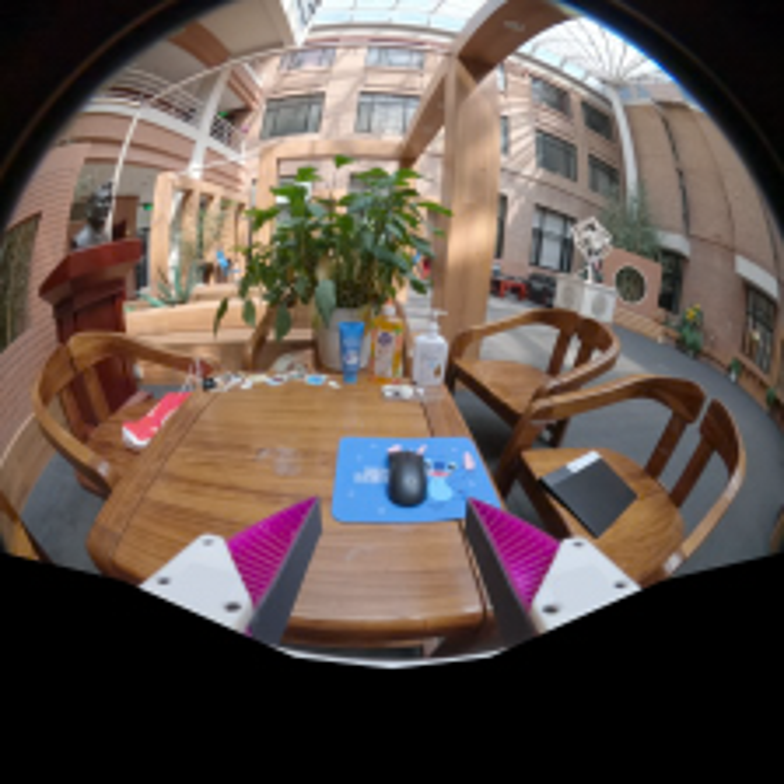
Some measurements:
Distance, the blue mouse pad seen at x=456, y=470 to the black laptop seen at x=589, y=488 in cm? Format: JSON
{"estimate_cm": 46.2}
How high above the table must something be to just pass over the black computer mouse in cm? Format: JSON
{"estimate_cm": 4.0}
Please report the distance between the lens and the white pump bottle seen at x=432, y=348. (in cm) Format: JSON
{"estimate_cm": 77.1}
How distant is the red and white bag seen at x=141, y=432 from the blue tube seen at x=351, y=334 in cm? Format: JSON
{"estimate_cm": 69.9}
